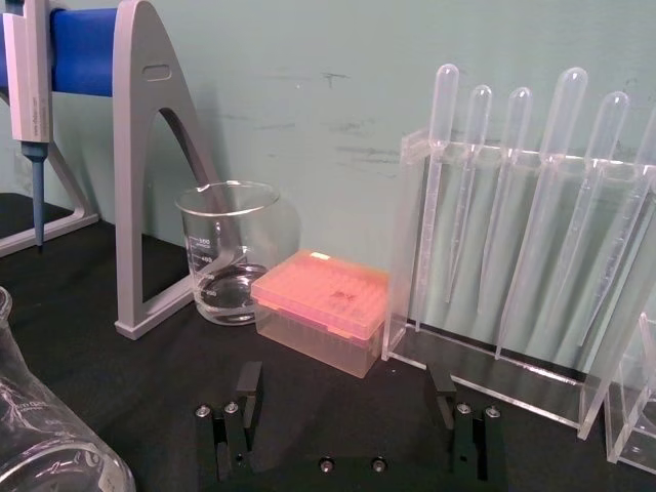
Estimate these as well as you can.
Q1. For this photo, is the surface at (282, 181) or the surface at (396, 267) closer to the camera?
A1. The surface at (396, 267)

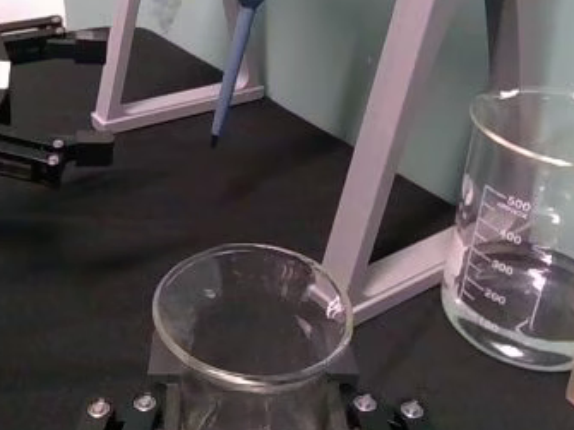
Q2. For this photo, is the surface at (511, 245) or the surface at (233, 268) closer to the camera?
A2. The surface at (233, 268)

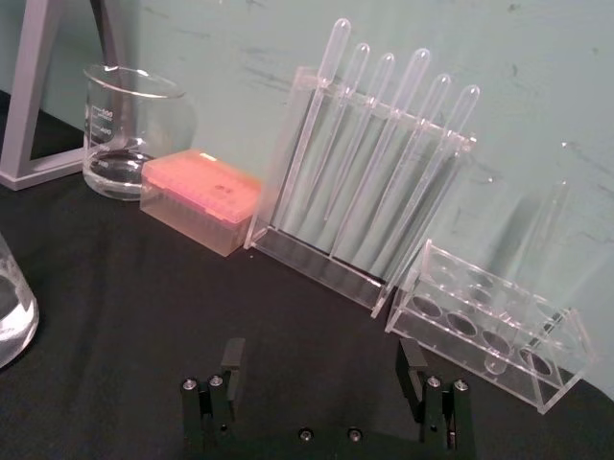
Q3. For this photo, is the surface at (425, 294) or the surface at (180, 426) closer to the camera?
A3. The surface at (180, 426)

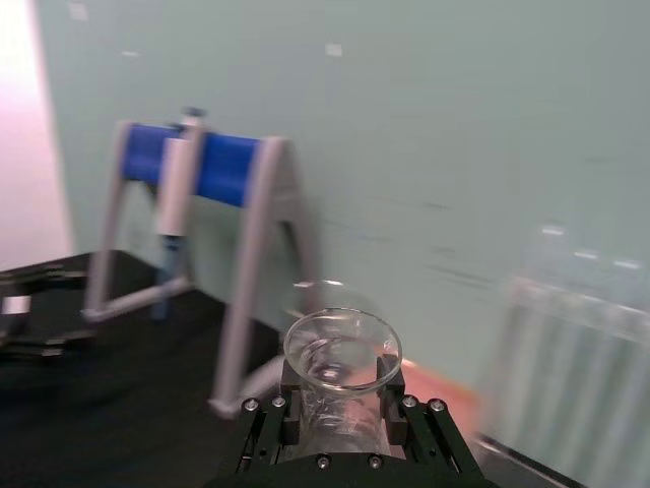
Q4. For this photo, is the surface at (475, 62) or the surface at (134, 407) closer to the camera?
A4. The surface at (475, 62)

